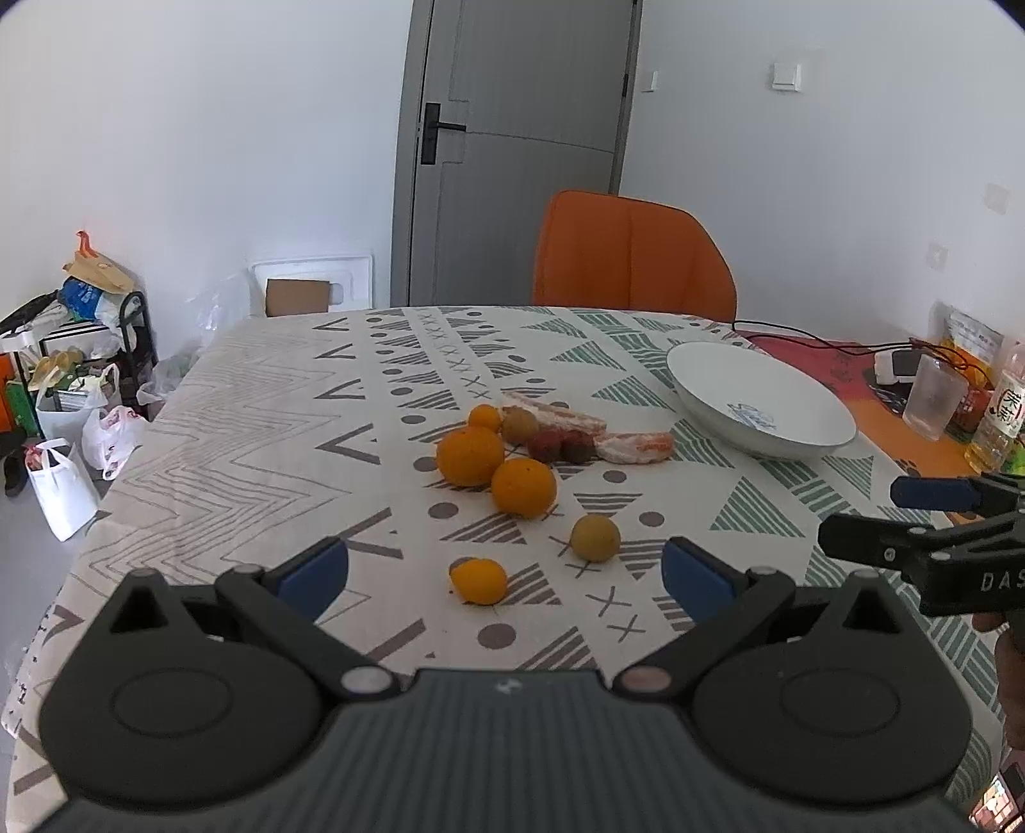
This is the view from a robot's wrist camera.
1. How wide is the yellowish round fruit at x=478, y=580, so I know how far to open the claw?
It's about 27 mm across.
2. Distance between the yellowish round fruit at x=478, y=580 and the white bowl at x=749, y=397 please
371 mm or so.
3. Which one is closer to the lens, the white bowl at x=749, y=397 or the yellowish round fruit at x=478, y=580, in this image?
Should be the yellowish round fruit.
